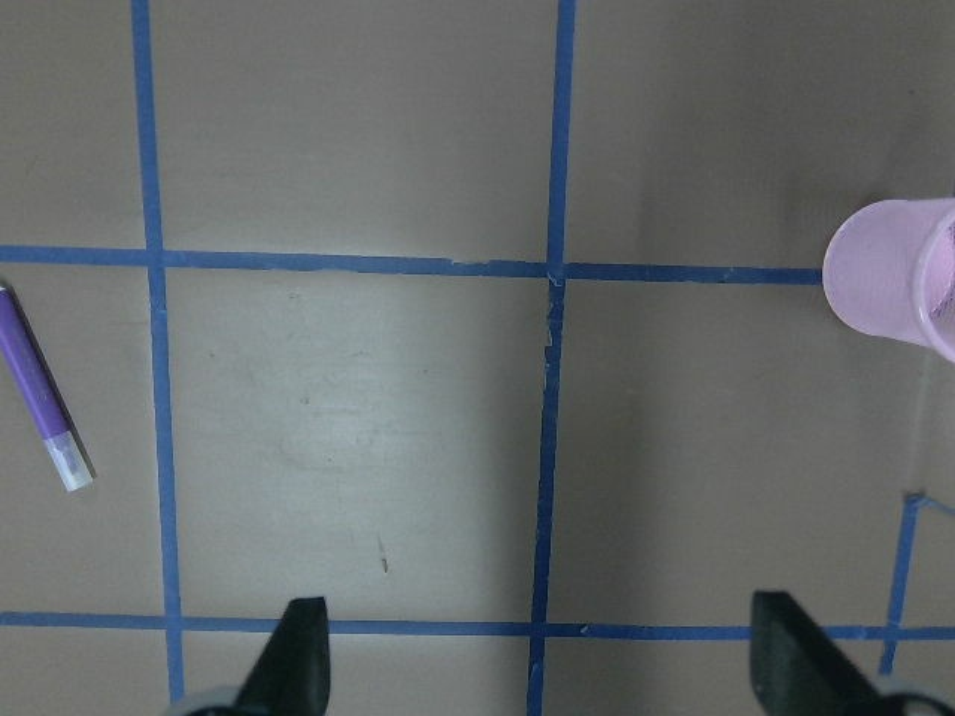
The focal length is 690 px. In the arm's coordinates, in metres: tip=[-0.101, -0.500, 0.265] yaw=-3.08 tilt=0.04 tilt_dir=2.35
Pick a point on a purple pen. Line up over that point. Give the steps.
Purple pen: at (21, 357)
Spot straight below the gripper: (492, 389)
Gap right in the picture ≈ -0.283 m
Gap up in the picture ≈ 0.028 m
Picture right, in the arm's axes = (cos(yaw), sin(yaw)) = (cos(-3.08), sin(-3.08)) = (-0.998, -0.062)
Picture up, in the arm's axes = (-sin(yaw), cos(yaw)) = (0.062, -0.998)
Move = gap right * picture right + gap up * picture up = -0.283 * (-0.998, -0.062) + 0.028 * (0.062, -0.998) = (0.284, -0.010) m
Goal = tip + move = (-0.101, -0.500) + (0.284, -0.010) = (0.183, -0.510) m
Length of the move = sqrt(0.284^2 + (-0.010)^2) = 0.284 m
Already lined up (within 0.02 m)? 0.284 >= 0.02, so no
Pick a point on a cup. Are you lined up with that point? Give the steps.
Cup: at (890, 257)
Spot straight below the gripper: (492, 389)
Gap right in the picture ≈ 0.201 m
Gap up in the picture ≈ 0.078 m
Picture right, in the arm's axes = (cos(yaw), sin(yaw)) = (cos(-3.08), sin(-3.08)) = (-0.998, -0.062)
Picture up, in the arm's axes = (-sin(yaw), cos(yaw)) = (0.062, -0.998)
Move = gap right * picture right + gap up * picture up = 0.201 * (-0.998, -0.062) + 0.078 * (0.062, -0.998) = (-0.196, -0.090) m
Goal = tip + move = (-0.101, -0.500) + (-0.196, -0.090) = (-0.297, -0.590) m
Length of the move = sqrt((-0.196)^2 + (-0.090)^2) = 0.216 m
Lined up (within 0.02 m)? 0.216 >= 0.02, so no
